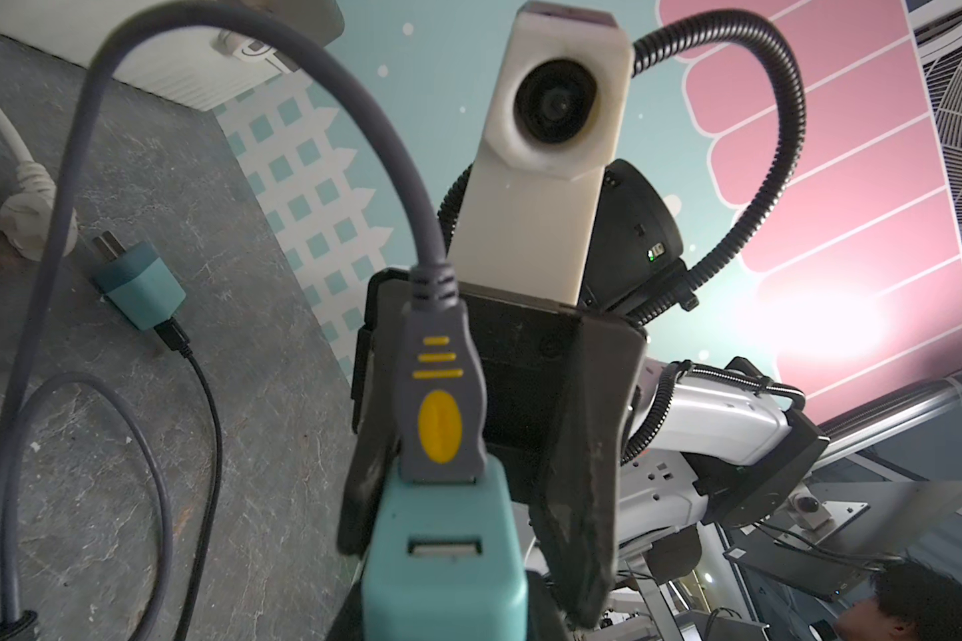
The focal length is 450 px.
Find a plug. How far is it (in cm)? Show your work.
Position in the image: (23, 217)
Edges: (11, 244), (50, 176)
Apparent size = √((50 - 11)² + (244 - 176)²) = 78 px
Physical size ≈ 4.4 cm
Distance from the camera = focal length · physical size / apparent size = 450 · 4.4 / 78 = 25.4 cm
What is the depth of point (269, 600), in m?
0.325
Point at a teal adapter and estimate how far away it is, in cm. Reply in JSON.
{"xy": [134, 281], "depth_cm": 29.7}
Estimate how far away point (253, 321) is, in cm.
48.5
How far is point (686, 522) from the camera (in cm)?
41.3
